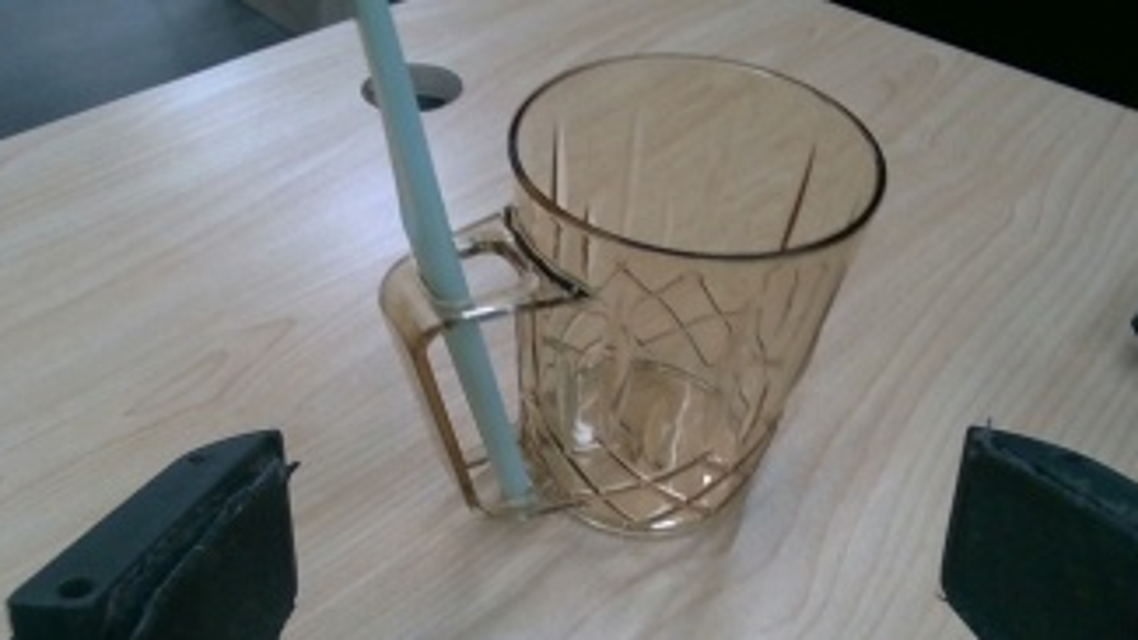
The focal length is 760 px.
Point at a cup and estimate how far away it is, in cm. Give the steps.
Position in the image: (677, 229)
Edges: (505, 513), (718, 61)
Apparent size = √((718 − 505)² + (513 − 61)²) = 500 px
True size ≈ 12.4 cm
Distance from the camera = focal length × true size ÷ apparent size = 760 × 12.4 ÷ 500 = 18.8 cm
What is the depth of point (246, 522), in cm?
8.2
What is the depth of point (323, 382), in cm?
24.6
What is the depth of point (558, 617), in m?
0.196
